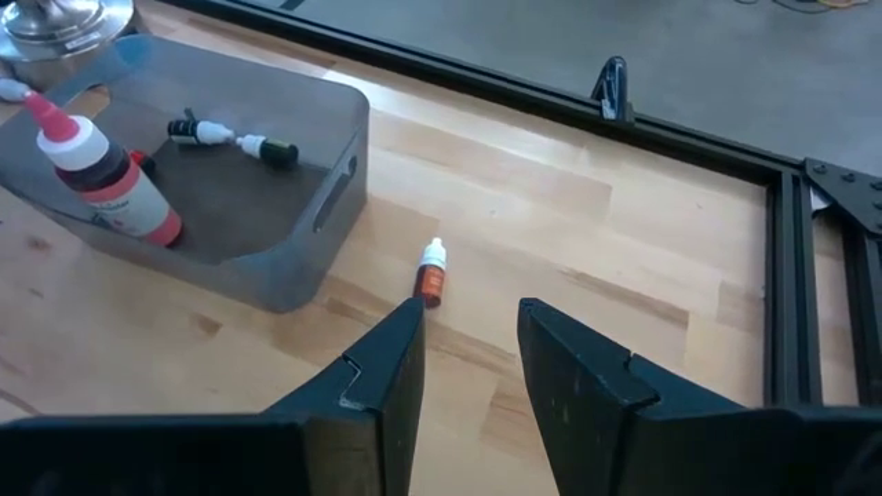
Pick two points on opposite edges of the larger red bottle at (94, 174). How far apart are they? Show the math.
Actual size ≈ 3.4 cm
Endpoints: (78, 192), (120, 146)
Apparent size = √((120 − 78)² + (192 − 146)²) = 62 px
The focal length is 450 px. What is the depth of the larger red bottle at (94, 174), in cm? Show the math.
Depth = focal length × actual size / apparent size = 450 × 3.4 / 62 = 24.7 cm
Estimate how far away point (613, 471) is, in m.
0.066
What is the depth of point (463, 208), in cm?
34.2
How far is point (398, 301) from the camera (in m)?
0.299
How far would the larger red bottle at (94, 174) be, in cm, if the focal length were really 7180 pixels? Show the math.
Depth = focal length × actual size / apparent size = 7180 × 3.4 / 62 = 393.7 cm
